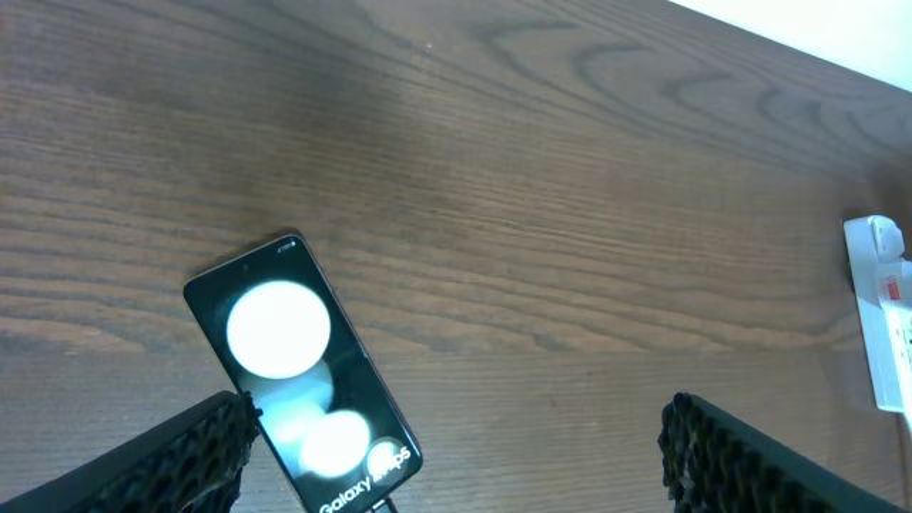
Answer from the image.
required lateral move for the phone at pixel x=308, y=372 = left
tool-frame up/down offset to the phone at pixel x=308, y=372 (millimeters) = down by 105
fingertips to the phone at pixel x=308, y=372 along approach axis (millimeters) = 139
